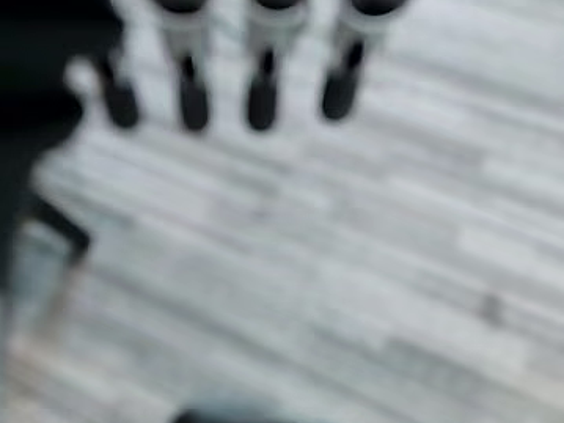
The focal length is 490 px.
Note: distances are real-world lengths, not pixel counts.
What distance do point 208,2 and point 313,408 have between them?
512 mm

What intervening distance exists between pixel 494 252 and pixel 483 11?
39.0cm

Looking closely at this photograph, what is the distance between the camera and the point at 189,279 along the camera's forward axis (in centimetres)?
62.5

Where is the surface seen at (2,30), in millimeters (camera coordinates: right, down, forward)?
(-35, -22, 59)

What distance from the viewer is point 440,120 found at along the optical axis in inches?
27.99

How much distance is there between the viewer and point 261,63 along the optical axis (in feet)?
0.52

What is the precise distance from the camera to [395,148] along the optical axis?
0.69 meters

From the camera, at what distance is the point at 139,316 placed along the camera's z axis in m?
0.61

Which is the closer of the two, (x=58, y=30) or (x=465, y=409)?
(x=58, y=30)

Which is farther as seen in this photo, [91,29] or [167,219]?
[167,219]

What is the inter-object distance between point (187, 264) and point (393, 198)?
0.927 feet

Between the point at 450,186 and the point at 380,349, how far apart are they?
234 mm

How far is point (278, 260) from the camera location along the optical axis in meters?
0.63

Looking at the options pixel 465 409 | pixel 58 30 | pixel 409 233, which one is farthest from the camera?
pixel 409 233

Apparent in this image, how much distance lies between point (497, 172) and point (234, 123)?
35.9 cm

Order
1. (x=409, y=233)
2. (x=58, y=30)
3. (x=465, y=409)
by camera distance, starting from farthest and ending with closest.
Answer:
1. (x=409, y=233)
2. (x=465, y=409)
3. (x=58, y=30)

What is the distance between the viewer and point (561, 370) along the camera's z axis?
578mm

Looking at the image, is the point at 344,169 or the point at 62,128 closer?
the point at 62,128

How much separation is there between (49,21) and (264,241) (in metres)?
0.59

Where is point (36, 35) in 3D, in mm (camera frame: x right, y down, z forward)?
(-31, -23, 61)

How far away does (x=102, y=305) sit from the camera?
24.14 inches

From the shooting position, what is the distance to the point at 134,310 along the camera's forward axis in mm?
610

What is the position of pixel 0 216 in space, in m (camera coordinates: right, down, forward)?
(-0.045, 0.001, 0.077)
